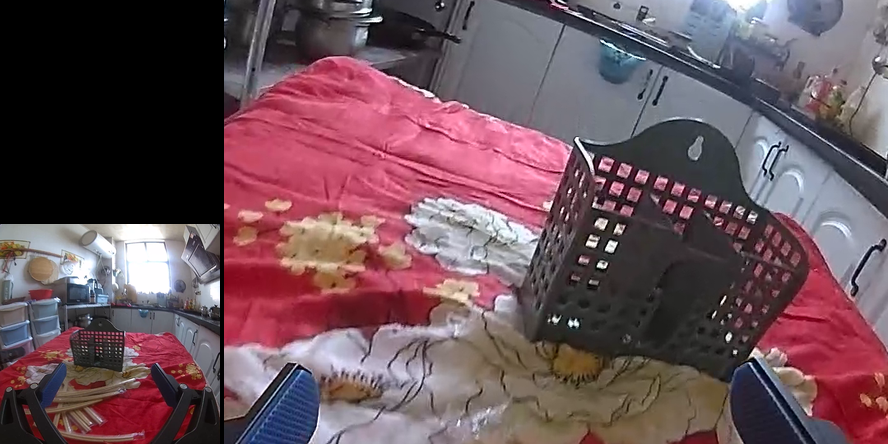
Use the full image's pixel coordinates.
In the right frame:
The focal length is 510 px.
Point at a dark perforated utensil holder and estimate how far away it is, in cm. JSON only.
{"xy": [662, 252], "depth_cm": 29.5}
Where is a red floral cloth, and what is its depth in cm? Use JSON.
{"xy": [321, 170], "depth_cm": 40.9}
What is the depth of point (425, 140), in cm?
54.9
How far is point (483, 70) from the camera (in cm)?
198.7
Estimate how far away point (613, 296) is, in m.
0.309
